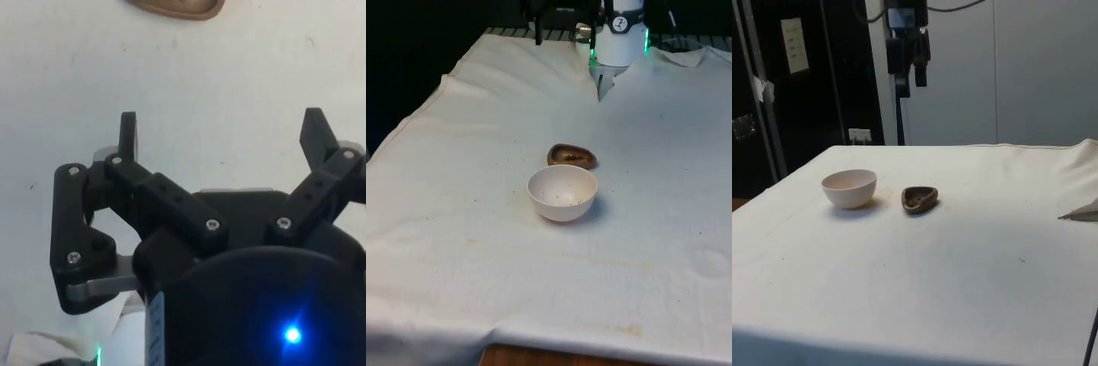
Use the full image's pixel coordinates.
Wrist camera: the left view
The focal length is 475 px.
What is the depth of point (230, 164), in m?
0.56
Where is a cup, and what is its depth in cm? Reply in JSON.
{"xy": [175, 2], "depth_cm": 43.3}
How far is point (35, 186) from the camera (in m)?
0.58
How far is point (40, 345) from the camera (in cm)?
79.5
